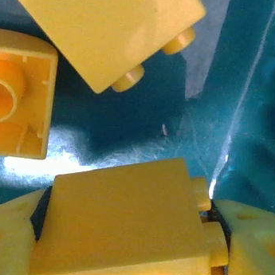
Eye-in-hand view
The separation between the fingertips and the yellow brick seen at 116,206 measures 0.7in.
